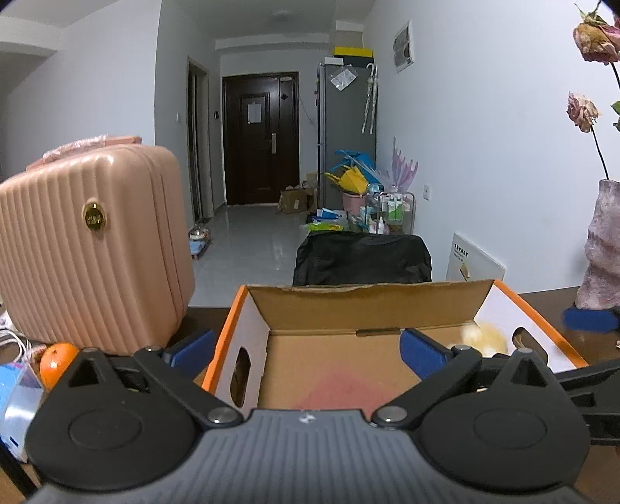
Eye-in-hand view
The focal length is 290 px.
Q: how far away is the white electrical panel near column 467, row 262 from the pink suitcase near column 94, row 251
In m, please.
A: Best guess: 1.297 m.
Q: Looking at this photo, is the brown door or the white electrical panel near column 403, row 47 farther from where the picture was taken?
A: I'd go with the brown door.
